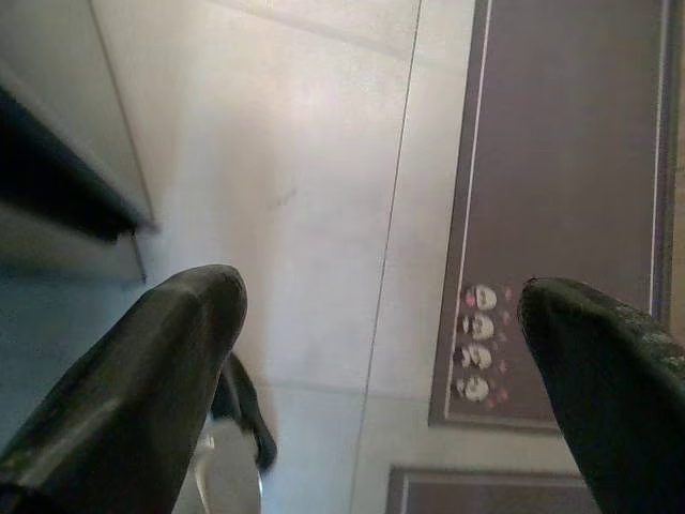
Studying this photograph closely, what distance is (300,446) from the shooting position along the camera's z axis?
1.955 ft

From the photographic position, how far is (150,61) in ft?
1.87

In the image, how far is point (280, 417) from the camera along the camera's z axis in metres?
0.59

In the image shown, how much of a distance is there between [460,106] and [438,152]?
87 mm

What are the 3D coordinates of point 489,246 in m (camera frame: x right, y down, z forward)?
(0.222, -0.008, 0.658)

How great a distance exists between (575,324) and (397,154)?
0.60 meters

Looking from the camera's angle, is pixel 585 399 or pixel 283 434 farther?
pixel 283 434

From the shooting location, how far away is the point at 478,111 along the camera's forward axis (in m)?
0.68

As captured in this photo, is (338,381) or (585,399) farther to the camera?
(338,381)

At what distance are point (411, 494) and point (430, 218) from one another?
400 mm

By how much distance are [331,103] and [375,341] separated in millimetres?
351

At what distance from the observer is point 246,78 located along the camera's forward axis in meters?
0.61

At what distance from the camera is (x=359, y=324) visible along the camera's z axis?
2.052 feet

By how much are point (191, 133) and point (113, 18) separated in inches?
6.87

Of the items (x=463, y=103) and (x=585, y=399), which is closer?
(x=585, y=399)

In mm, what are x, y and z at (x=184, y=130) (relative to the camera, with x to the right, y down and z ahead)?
(-212, -164, 579)

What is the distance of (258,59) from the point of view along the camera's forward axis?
2.011ft

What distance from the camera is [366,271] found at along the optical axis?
2.074 ft

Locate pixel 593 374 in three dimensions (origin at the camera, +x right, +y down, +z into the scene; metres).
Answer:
(0.043, 0.021, 0.075)

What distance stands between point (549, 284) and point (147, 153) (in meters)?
0.57

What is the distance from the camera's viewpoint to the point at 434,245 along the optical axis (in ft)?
2.15
